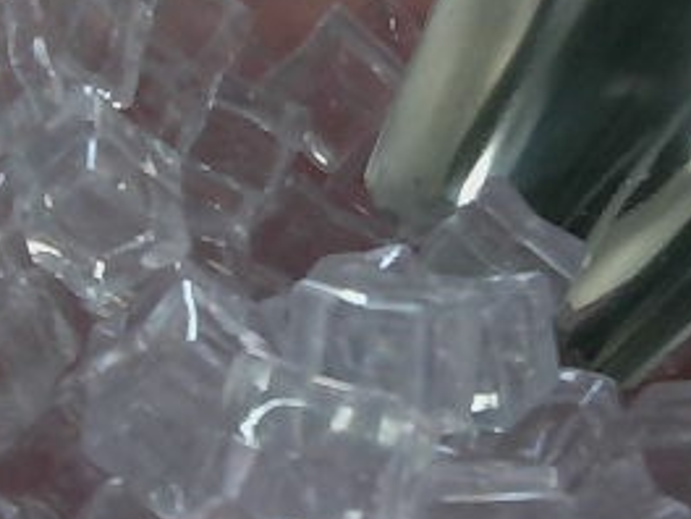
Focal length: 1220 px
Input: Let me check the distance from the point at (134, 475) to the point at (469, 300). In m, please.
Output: The distance is about 0.067 m.
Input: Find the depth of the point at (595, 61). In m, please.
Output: I'd say 0.211 m.
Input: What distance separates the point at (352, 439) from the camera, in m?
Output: The depth is 0.191 m.
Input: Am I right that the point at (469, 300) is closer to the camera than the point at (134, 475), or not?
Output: no
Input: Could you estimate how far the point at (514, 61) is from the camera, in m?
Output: 0.220 m, roughly.
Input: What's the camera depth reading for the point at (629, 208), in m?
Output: Estimated at 0.209 m.
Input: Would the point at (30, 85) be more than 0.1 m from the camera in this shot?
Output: yes
